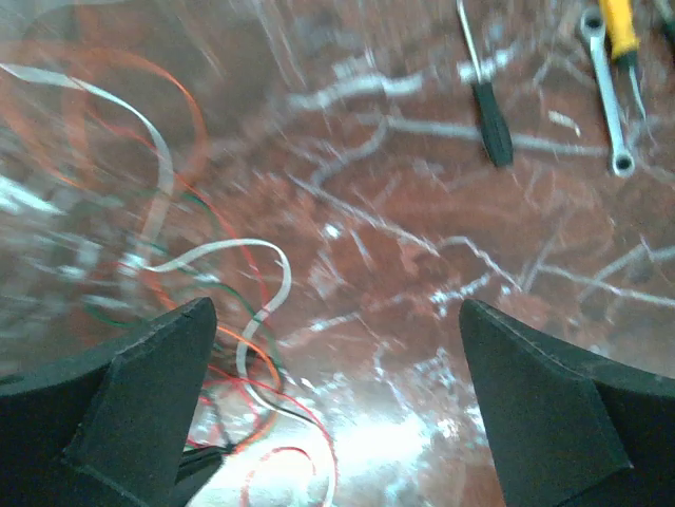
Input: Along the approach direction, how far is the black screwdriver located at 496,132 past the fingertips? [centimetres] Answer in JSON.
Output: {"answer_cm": 20.8}
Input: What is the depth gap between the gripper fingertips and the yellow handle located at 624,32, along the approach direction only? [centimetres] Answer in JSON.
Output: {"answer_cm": 27.0}
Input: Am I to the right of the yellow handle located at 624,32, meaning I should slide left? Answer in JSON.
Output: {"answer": false}
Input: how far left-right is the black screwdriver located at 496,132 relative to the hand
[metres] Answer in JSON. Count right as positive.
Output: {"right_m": 0.131}
